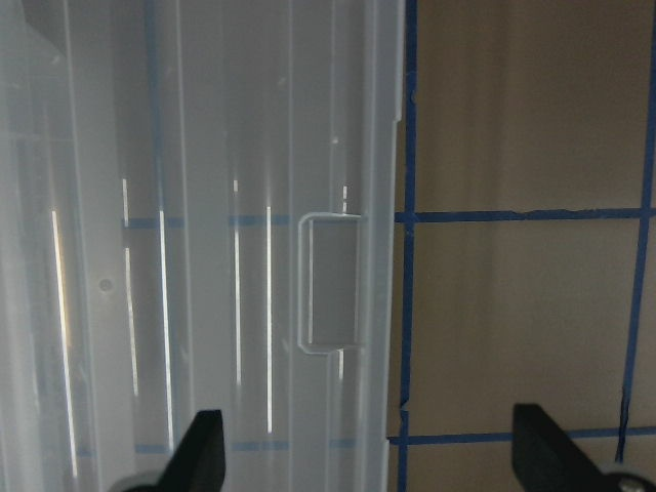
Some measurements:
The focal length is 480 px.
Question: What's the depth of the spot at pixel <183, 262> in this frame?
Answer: 46.0cm.

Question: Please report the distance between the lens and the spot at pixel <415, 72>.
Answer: 43.5cm.

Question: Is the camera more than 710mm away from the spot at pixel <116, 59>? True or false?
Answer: False.

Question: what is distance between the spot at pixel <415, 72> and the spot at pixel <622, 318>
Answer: 32.4cm.

